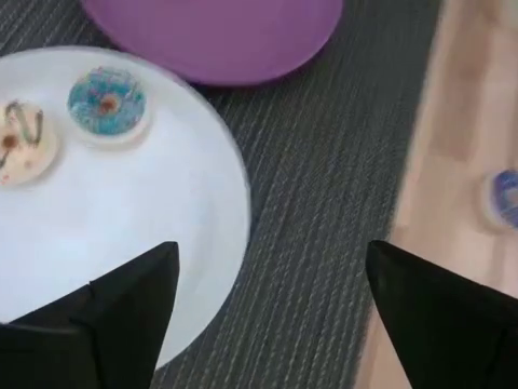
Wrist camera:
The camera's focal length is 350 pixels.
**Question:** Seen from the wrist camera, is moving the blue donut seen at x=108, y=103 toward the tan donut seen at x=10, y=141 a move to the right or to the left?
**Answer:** left

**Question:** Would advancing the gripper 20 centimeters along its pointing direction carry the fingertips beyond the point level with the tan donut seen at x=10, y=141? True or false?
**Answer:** true

